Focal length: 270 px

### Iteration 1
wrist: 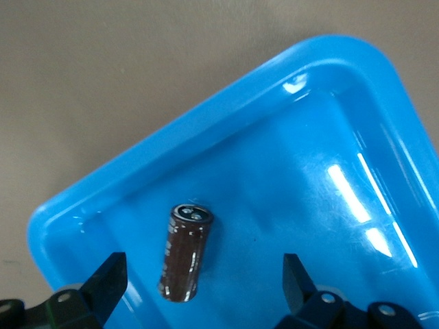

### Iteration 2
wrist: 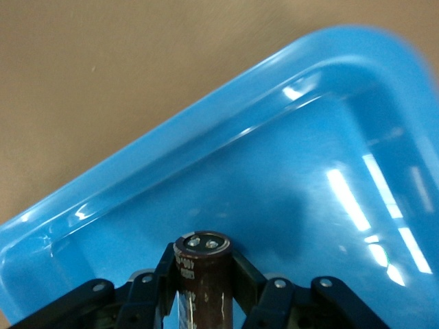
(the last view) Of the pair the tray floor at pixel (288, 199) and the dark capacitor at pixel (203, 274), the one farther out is the tray floor.

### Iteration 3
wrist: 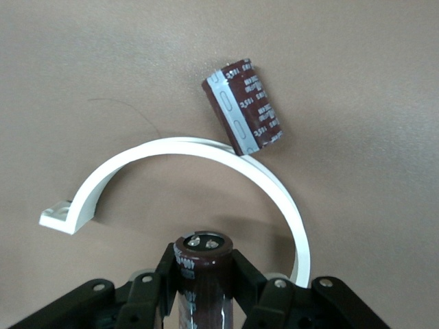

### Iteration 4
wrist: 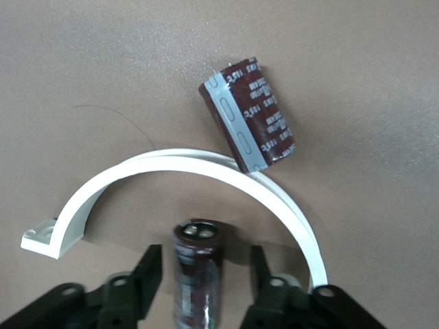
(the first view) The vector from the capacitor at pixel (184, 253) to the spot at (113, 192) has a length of 6.5 cm.
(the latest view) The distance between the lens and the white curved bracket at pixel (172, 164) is 13.0 cm.
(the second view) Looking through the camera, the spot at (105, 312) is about 10.5 cm away.
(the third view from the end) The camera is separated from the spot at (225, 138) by 14.6 cm.
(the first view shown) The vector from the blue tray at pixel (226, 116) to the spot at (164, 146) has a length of 4.1 cm.
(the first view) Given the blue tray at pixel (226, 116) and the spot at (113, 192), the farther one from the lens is the spot at (113, 192).
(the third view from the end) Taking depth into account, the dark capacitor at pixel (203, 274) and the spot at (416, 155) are 10.5 cm apart.
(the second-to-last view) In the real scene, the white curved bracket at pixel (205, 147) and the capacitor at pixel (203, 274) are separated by 6.6 cm, point to point.
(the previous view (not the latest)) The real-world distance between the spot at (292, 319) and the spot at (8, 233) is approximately 23.1 cm.
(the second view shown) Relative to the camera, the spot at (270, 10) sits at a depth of 13.5 cm.
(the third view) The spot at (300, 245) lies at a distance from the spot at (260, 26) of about 12.9 cm.
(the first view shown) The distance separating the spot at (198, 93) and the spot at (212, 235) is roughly 10.2 cm.
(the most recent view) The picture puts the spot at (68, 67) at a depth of 15.0 cm.
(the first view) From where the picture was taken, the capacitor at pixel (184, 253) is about 17.5 cm away.
